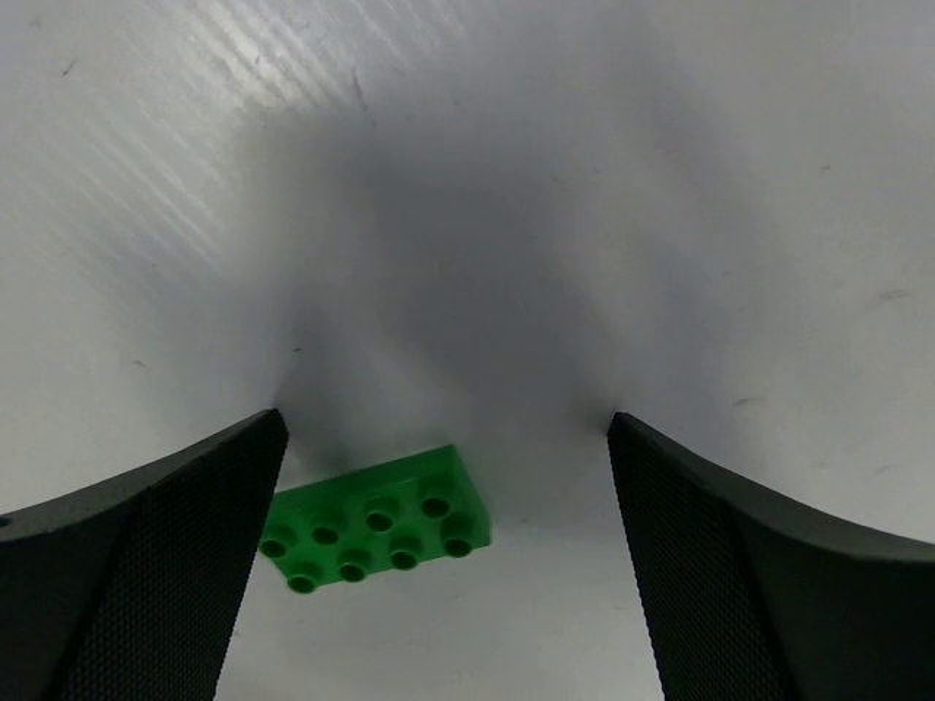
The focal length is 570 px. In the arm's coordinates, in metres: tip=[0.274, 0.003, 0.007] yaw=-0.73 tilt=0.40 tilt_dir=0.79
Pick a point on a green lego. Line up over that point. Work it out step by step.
Green lego: pixel (398, 514)
Spot straight below the gripper: (442, 422)
Offset right in the picture ≈ -0.011 m
Offset up in the picture ≈ -0.023 m
Picture right, in the arm's axes = (cos(yaw), sin(yaw)) = (cos(-0.73), sin(-0.73)) = (0.745, -0.667)
Picture up, in the arm's axes = (-sin(yaw), cos(yaw)) = (0.667, 0.745)
Move = offset right × picture right + offset up × picture up = -0.011 × (0.745, -0.667) + (-0.023) × (0.667, 0.745) = (-0.024, -0.010) m
Target = tip + move = (0.274, 0.003) + (-0.024, -0.010) = (0.250, -0.007) m
Distance to move = √((-0.024)² + (-0.010)²) = 0.026 m
Already lined up (within 0.02 m)? 0.026 ≥ 0.02, so no
